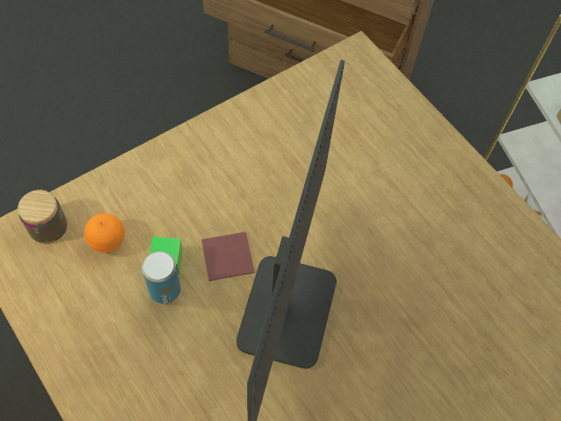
- The jar located at (42, 217) closer than 200cm to the lens?
- Yes.
- How big is the depth gap between the spot at (47, 179) and the tile located at (227, 256)? Roughly is fine. Answer in a sentence.
- The depth gap between the tile located at (227, 256) and the farther spot at (47, 179) is 92cm.
- Can you measure the tile located at (227, 256) to the monitor located at (306, 290)? Roughly is fine. Answer in a sentence.
- distance from the tile located at (227, 256) to the monitor located at (306, 290) is roughly 19cm
- So how far away from us is the can located at (161, 276) in this picture? Roughly is fine. Answer in a sentence.
- Measured from the camera, the can located at (161, 276) is 138cm away.
- What distance is the spot at (70, 75) from the camera at? Roughly is fine. Answer in a sentence.
- Judging by eye, the spot at (70, 75) is 267cm from the camera.
